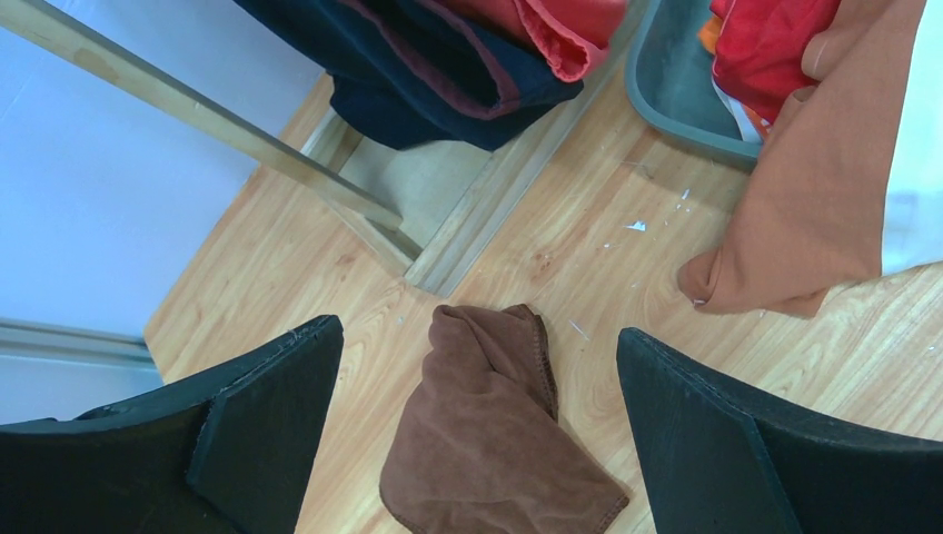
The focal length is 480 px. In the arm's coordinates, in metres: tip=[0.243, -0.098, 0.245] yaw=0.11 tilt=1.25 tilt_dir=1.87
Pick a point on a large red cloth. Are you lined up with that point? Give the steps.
Large red cloth: at (771, 27)
Where the gripper would land if lowered vertically: (642, 393)
Gap right in the image ~ 0.111 m
Gap up in the image ~ 0.200 m
Image right, in the arm's axes = (cos(yaw), sin(yaw)) = (cos(0.11), sin(0.11)) = (0.994, 0.110)
Image up, in the arm's axes = (-sin(yaw), cos(yaw)) = (-0.110, 0.994)
Move = gap right * image right + gap up * image up = 0.111 * (0.994, 0.110) + 0.200 * (-0.110, 0.994) = (0.088, 0.211) m
Goal = tip + move = (0.243, -0.098) + (0.088, 0.211) = (0.331, 0.113) m
Distance to move = sqrt(0.088**2 + 0.211**2) = 0.229 m
Lined up (within 0.02 m)? 0.229 >= 0.02, so no
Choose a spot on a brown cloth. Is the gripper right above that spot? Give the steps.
Brown cloth: at (800, 245)
Where the gripper would land if lowered vertically: (642, 393)
Gap right in the image ~ 0.108 m
Gap up in the image ~ 0.082 m
Image right, in the arm's axes = (cos(yaw), sin(yaw)) = (cos(0.11), sin(0.11)) = (0.994, 0.110)
Image up, in the arm's axes = (-sin(yaw), cos(yaw)) = (-0.110, 0.994)
Move = gap right * image right + gap up * image up = 0.108 * (0.994, 0.110) + 0.082 * (-0.110, 0.994) = (0.098, 0.093) m
Goal = tip + move = (0.243, -0.098) + (0.098, 0.093) = (0.341, -0.005) m
Distance to move = sqrt(0.098**2 + 0.093**2) = 0.135 m
Lined up (within 0.02 m)? 0.135 >= 0.02, so no
